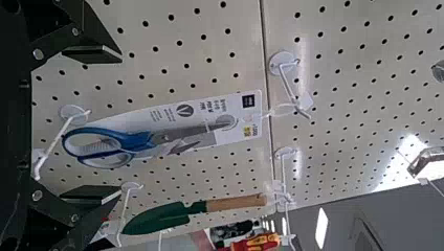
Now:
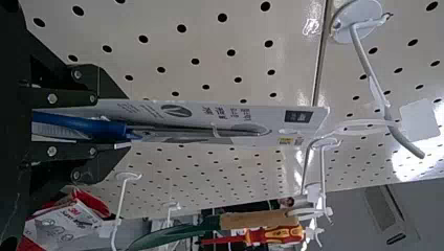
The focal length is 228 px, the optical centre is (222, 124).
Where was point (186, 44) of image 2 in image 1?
[188, 75]
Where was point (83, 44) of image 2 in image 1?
[128, 73]
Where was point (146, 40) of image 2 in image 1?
[165, 72]
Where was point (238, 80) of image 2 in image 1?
hidden
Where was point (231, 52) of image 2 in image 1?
[214, 80]
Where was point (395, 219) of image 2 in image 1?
out of view
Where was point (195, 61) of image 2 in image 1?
[193, 85]
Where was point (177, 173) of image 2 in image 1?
[172, 183]
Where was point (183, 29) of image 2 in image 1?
[187, 66]
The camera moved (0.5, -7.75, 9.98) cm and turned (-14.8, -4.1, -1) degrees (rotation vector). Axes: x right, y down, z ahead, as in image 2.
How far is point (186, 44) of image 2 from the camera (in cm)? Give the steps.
In image 1: (188, 75)
Lens distortion: small
Without the rotation = (188, 75) rotated by (14.8, 4.1, 1) degrees = (204, 8)
Shift in y = 8 − 44 = -36 px
Pixels from centre = 8 − 124 = -116 px
Depth = (focal length × move down − pixels from centre × move ahead) ÷ shift = (228 × (-7.75) − (-116) × 9.98) ÷ (-36) = (-1767 − (-1157.68)) ÷ (-36) = -609.32 ÷ (-36) = 16.9 cm
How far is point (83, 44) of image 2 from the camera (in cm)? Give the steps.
In image 1: (128, 73)
Lens distortion: small
Without the rotation = (128, 73) rotated by (14.8, 4.1, 1) degrees = (140, 7)
Shift in x = 140 − 83 = 57 px
Pixels from centre = 140 − 222 = -82 px
Depth = (focal length × move right − pixels from centre × move ahead) ÷ shift = (228 × 0.5 − (-82) × 9.98) ÷ 57 = (114 − (-818.36)) ÷ 57 = 932.36 ÷ 57 = 16.4 cm
